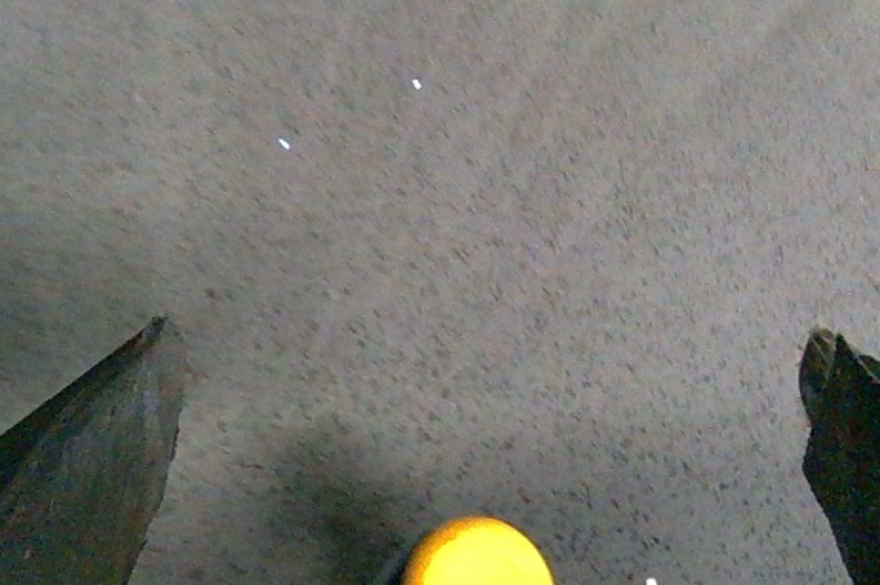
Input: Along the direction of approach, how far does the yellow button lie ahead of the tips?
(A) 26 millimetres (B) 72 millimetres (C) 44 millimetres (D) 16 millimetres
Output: (A) 26 millimetres
